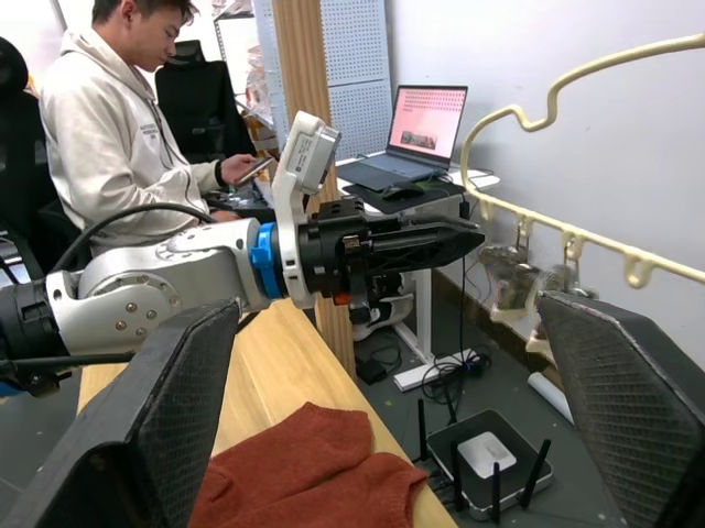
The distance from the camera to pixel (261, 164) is one hundred nine centimetres.
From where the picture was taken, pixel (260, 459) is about forty centimetres away.
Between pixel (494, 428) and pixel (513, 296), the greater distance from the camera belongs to pixel (494, 428).
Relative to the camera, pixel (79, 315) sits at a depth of twenty-three centimetres.
